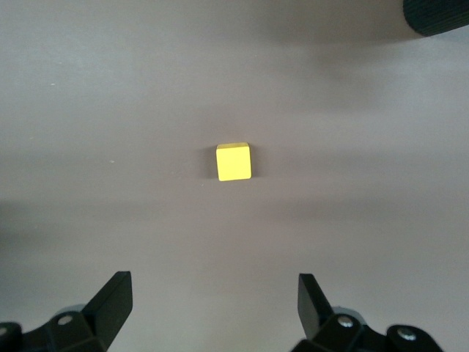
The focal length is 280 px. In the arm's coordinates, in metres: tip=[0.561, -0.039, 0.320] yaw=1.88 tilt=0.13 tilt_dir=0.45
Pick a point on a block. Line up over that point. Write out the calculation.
Block: pixel (234, 162)
Going straight down, the gripper lands at: (223, 173)
Gap right in the picture ≈ 0.017 m
Gap up in the picture ≈ 0.018 m
Picture right, in the arm's axes = (cos(yaw), sin(yaw)) = (cos(1.88), sin(1.88)) = (-0.304, 0.953)
Picture up, in the arm's axes = (-sin(yaw), cos(yaw)) = (-0.953, -0.304)
Move = gap right · picture right + gap up · picture up = 0.017 · (-0.304, 0.953) + 0.018 · (-0.953, -0.304) = (-0.022, 0.011) m
Target = tip + move = (0.561, -0.039) + (-0.022, 0.011) = (0.539, -0.028) m
Length of the move = √((-0.022)² + 0.011²) = 0.025 m
Lined up before the move (within 0.02 m)? 0.025 ≥ 0.02, so no
